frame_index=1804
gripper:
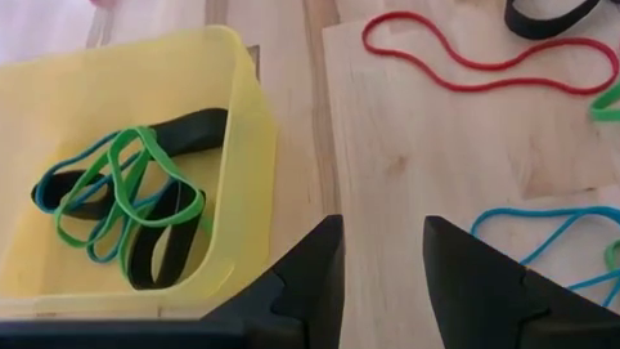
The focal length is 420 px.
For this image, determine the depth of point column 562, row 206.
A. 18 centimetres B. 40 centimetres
A. 18 centimetres
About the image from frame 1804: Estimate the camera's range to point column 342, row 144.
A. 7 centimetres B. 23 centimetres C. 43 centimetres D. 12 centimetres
B. 23 centimetres
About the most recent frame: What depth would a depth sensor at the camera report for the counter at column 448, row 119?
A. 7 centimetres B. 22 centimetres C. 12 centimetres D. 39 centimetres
B. 22 centimetres
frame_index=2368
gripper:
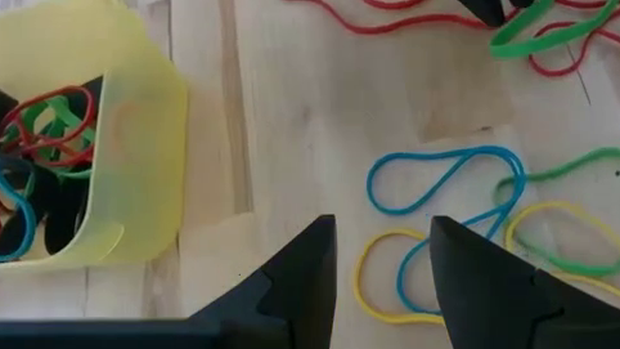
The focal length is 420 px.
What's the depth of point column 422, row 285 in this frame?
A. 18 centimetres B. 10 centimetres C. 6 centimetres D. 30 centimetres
A. 18 centimetres
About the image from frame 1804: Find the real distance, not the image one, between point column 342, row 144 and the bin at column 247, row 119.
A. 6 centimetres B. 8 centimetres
A. 6 centimetres
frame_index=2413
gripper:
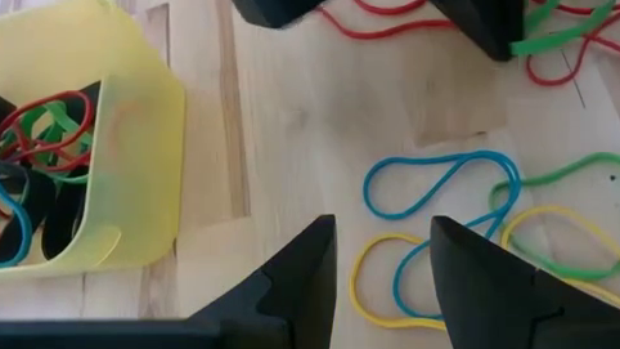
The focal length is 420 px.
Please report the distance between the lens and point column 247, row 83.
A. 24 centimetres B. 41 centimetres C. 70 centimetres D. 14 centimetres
A. 24 centimetres
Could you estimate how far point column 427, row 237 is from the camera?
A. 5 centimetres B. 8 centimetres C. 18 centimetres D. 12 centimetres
C. 18 centimetres
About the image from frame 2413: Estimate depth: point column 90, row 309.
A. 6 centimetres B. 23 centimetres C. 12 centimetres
B. 23 centimetres
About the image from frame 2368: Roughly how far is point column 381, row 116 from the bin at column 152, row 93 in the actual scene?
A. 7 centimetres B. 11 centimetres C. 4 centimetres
B. 11 centimetres
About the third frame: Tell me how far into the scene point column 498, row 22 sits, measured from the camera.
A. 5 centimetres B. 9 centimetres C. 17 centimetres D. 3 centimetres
C. 17 centimetres
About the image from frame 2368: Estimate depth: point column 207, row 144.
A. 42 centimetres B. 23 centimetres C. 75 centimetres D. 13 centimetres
B. 23 centimetres
